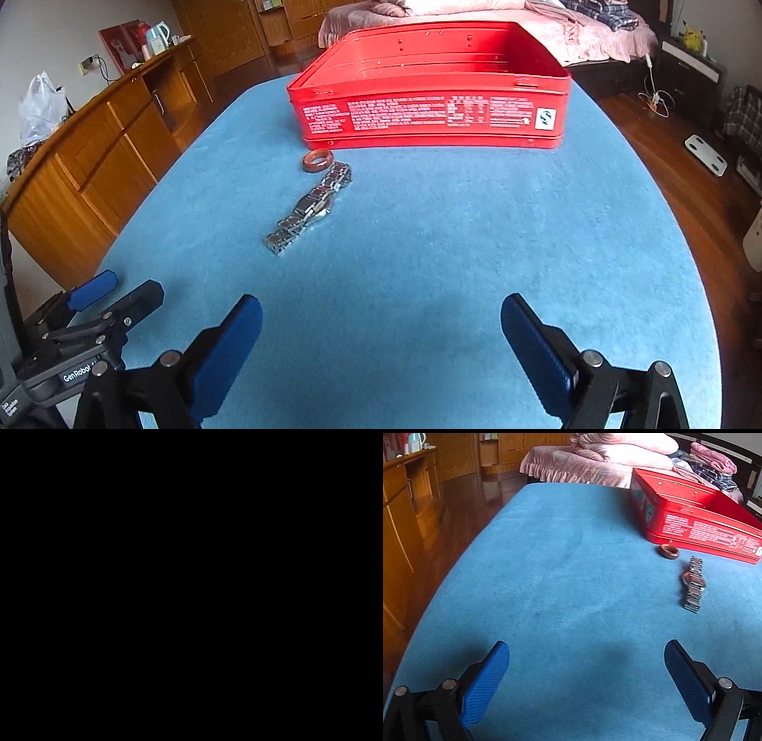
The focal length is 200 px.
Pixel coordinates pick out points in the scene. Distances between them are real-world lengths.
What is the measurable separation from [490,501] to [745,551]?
2113mm

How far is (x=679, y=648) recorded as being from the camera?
0.304 ft

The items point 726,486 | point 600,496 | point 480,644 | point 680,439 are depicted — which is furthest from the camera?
point 680,439

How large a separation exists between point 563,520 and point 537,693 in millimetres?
246

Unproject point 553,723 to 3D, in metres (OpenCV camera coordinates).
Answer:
(-0.013, 0.086, 0.104)

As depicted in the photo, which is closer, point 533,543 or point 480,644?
point 480,644

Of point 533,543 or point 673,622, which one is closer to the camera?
point 673,622

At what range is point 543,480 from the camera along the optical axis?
1.584 metres

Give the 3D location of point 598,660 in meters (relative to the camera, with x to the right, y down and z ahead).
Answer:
(0.019, 0.054, 0.138)

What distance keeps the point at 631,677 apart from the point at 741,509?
43.1 cm

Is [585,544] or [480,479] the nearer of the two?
[585,544]

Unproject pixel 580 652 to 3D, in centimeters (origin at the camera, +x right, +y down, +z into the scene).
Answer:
(0.6, 4.9, 14.2)

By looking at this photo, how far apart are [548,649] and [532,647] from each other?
12 mm

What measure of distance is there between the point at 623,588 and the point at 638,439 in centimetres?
120.9

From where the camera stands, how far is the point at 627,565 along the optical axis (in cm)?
22.0

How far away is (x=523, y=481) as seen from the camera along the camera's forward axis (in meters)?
2.411

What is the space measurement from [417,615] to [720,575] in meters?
1.091

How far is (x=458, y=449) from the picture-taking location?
7.947 feet

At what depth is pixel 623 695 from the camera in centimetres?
11.8

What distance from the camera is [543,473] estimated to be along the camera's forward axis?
1.575m

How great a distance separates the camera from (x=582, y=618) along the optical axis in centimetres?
16.6

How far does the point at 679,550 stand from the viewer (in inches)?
9.92

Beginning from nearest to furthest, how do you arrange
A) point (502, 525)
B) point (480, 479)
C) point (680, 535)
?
point (680, 535) → point (502, 525) → point (480, 479)
